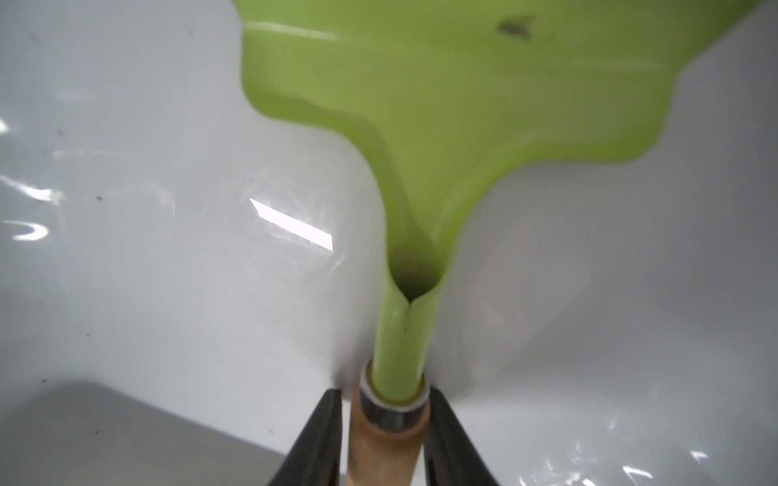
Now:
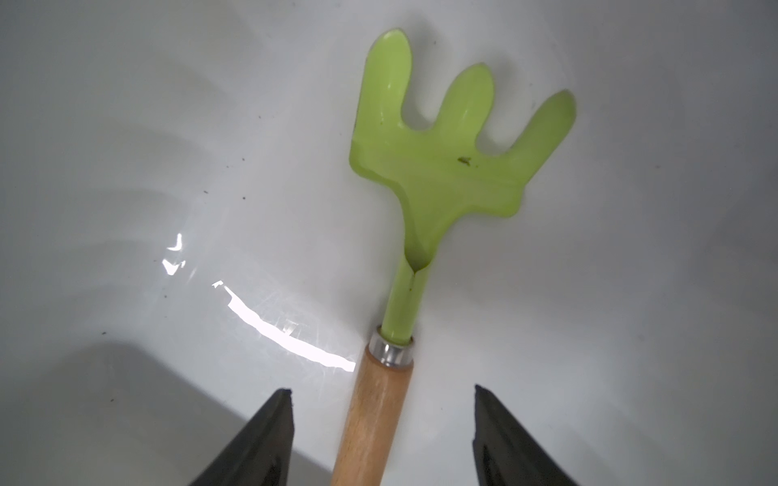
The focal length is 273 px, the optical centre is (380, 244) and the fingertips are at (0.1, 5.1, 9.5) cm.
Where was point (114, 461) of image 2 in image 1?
out of view
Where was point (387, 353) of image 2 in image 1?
[383, 415]
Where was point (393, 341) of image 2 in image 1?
[389, 400]
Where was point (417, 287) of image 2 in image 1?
[417, 325]
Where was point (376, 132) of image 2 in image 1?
out of view
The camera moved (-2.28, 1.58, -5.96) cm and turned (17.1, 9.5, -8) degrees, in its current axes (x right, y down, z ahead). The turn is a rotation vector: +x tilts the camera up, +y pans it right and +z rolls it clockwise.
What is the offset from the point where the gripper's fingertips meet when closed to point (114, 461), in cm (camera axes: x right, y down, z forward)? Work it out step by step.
Match in image 1: out of view, so can't triangulate
Estimated depth: about 12.0 cm
Right of the camera: about -11.7 cm
Down from the camera: about 8.9 cm
From the fingertips = (right, down, depth) - fingertips = (-11.7, 8.9, 12.0) - (0.1, 5.1, 9.5) = (-11.8, 3.8, 2.5) cm
Between the fingers? no
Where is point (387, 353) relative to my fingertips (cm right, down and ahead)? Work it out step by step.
Match in image 1: (383, 415)
Lens distortion: small
With the camera's turn undone = (383, 415) rotated by (-17.1, -9.5, 8) degrees = (292, 561)
Disparity in y = 561 - 353 = 208 px
Pixels from centre = 561 - 244 = 317 px
Depth = (focal length * move down - pixels from centre * move ahead) / disparity = (273 * 1.58 - 317 * (-5.96)) / 208 = (431.34 - (-1889.32)) / 208 = 2320.66 / 208 = 11.2 cm
Right of the camera: about 0.3 cm
Down from the camera: about 4.2 cm
From the fingertips = (right, down, depth) - fingertips = (0.3, 4.2, 11.2) - (0.1, 5.1, 9.5) = (0.2, -0.9, 1.7) cm
Between the fingers? no
